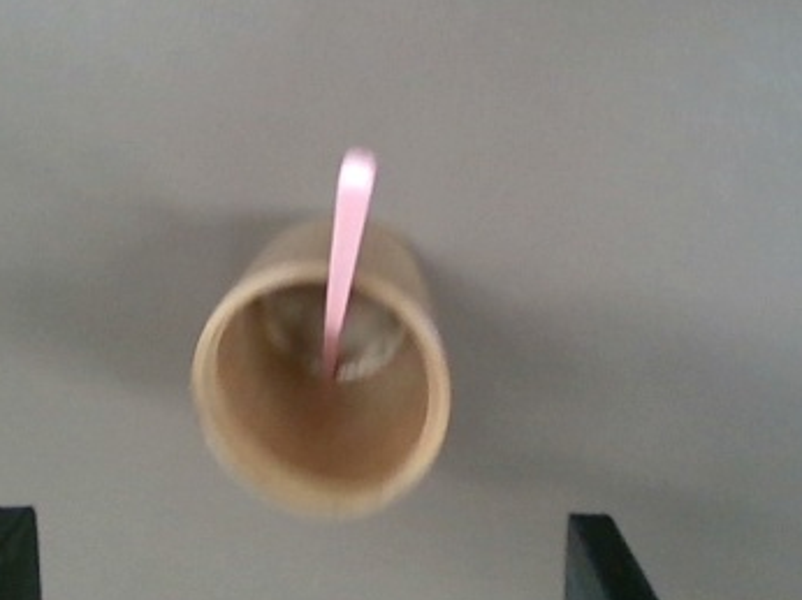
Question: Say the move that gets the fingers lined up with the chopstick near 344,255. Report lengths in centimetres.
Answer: right by 0.5; up by 3.8

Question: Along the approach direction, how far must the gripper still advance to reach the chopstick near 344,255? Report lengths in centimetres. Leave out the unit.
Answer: 7.8

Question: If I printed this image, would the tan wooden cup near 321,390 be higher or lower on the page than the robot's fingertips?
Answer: higher

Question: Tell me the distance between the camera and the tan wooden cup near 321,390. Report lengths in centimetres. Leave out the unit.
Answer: 38.0

